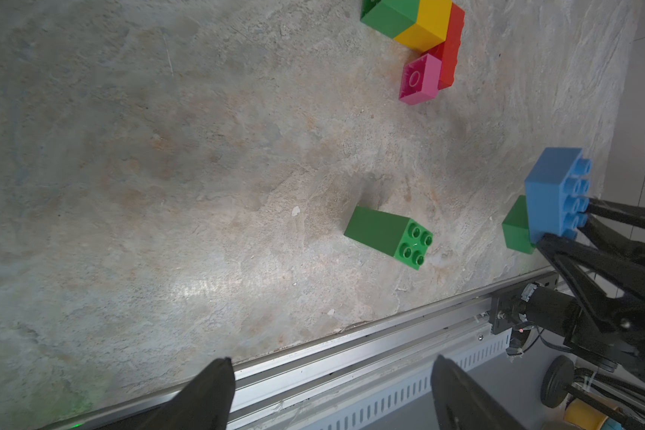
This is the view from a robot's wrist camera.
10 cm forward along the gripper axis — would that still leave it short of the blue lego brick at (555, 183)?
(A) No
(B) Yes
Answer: (A)
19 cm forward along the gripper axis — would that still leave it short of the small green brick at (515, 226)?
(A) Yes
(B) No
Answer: (B)
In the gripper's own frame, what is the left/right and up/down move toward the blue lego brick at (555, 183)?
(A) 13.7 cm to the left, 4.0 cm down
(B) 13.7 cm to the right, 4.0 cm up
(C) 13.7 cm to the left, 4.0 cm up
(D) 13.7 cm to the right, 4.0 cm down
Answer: (B)
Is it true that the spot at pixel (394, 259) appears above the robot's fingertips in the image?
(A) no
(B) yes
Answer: (B)
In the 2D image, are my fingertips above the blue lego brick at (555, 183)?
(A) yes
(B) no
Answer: (B)
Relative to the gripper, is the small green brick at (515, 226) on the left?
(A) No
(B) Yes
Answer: (A)
